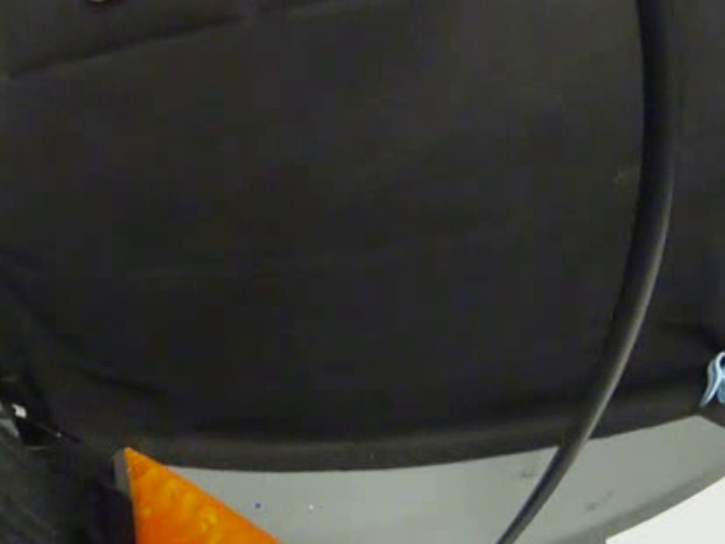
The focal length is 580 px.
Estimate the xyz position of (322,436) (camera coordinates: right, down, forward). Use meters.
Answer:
(-0.058, 0.398, 1.182)

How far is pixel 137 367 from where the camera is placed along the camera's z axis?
3.341ft

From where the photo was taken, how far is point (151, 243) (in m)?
0.799

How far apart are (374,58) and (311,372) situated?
0.633 metres

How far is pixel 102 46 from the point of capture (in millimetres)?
580

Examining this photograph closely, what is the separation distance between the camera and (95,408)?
3.693ft

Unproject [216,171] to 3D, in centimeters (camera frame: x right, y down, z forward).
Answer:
(-19.4, -15.4, 71.9)

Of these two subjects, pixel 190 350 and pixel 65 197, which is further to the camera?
pixel 190 350

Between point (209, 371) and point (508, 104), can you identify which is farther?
point (209, 371)

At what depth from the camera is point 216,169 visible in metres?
0.718

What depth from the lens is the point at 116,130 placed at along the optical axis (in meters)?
0.664

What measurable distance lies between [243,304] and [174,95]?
15.92 inches

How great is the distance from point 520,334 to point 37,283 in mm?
873

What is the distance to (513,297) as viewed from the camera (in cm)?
91.5

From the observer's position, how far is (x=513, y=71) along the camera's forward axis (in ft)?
2.168

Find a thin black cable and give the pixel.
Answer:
(655, 74)

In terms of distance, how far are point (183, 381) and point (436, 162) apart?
672 mm
